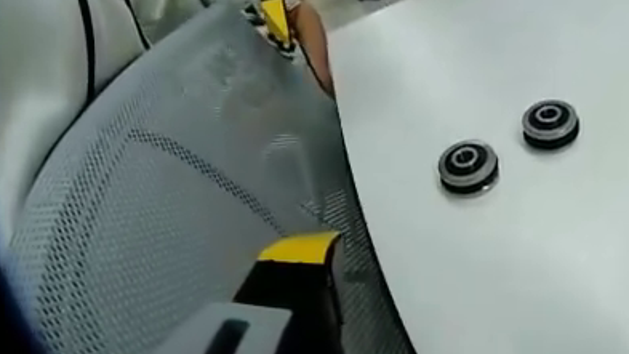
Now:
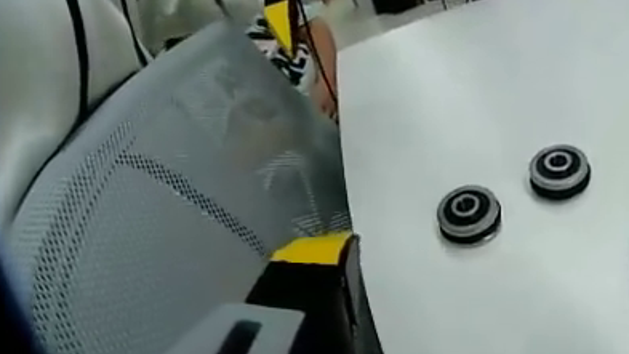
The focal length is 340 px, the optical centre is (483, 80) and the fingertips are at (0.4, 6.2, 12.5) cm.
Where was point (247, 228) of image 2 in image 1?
[257, 200]
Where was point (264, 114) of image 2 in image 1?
[263, 92]
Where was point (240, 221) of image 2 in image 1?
[250, 193]
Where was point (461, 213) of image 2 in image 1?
[461, 165]
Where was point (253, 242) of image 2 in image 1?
[264, 213]
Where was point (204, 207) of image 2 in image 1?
[214, 180]
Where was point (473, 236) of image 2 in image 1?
[473, 185]
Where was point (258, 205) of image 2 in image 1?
[264, 177]
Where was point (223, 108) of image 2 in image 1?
[227, 85]
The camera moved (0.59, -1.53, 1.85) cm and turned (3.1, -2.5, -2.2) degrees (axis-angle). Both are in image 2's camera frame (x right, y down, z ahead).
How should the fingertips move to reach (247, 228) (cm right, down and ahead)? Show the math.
Same point in image 1: (257, 200)
Lens distortion: too large to triangulate
Depth: about 16.7 cm
Right of the camera: about -15.4 cm
Down from the camera: about 9.6 cm
From the fingertips = (right, down, depth) - fingertips = (-15.4, 9.6, 16.7) - (0.4, 6.2, 12.5) = (-15.8, 3.4, 4.2) cm
Is that point where the fingertips would close? no
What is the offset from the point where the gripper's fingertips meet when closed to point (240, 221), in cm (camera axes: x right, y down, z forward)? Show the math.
Same point in image 1: (250, 193)
Lens distortion: too large to triangulate
Depth: about 16.6 cm
Right of the camera: about -15.8 cm
Down from the camera: about 9.2 cm
From the fingertips = (right, down, depth) - fingertips = (-15.8, 9.2, 16.6) - (0.4, 6.2, 12.5) = (-16.2, 3.0, 4.1) cm
Is that point where the fingertips would close? no
